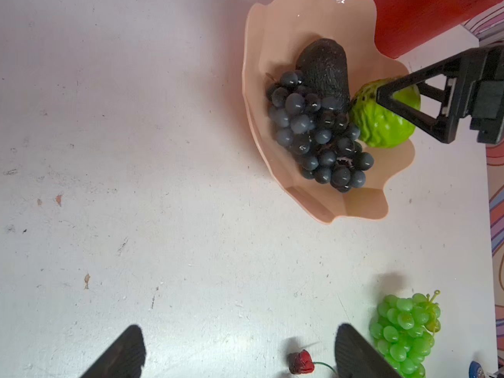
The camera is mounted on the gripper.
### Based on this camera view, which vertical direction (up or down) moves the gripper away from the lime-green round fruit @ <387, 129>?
down

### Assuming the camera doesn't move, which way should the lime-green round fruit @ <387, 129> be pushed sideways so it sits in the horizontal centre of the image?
left

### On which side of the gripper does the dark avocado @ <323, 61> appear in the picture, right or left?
right

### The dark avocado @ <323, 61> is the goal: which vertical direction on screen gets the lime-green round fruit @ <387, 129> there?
up

